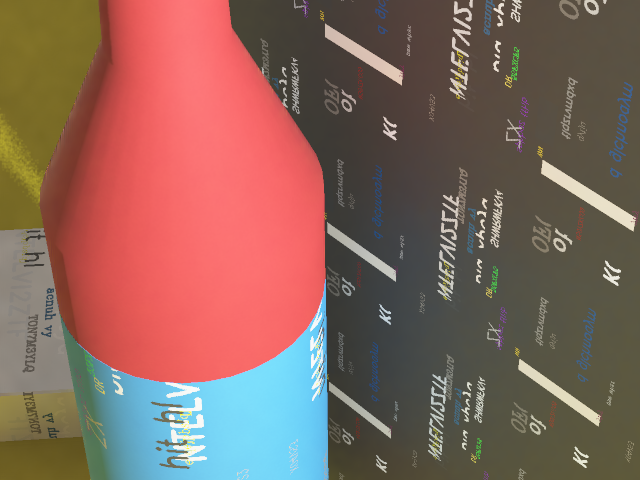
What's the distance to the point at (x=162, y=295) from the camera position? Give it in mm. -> Approximately 418 mm
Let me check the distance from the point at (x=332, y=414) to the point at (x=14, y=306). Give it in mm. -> Approximately 138 mm
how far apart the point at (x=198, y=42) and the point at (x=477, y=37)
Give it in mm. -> Approximately 68 mm
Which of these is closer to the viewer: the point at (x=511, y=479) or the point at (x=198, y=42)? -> The point at (x=198, y=42)
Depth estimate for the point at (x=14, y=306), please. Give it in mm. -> Approximately 626 mm
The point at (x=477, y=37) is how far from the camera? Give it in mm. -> Approximately 401 mm
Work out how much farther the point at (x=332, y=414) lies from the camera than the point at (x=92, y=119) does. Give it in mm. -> Approximately 157 mm
